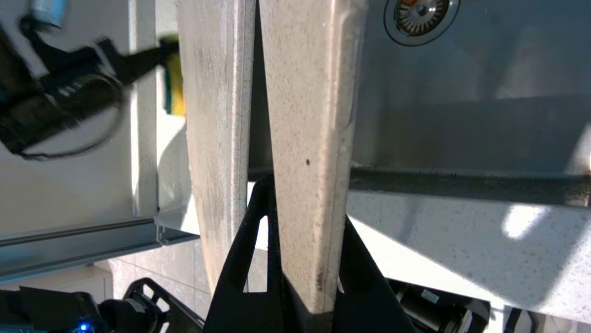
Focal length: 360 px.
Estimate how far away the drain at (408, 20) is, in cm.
55.1
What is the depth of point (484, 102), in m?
0.491
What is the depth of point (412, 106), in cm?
55.7
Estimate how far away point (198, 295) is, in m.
1.911
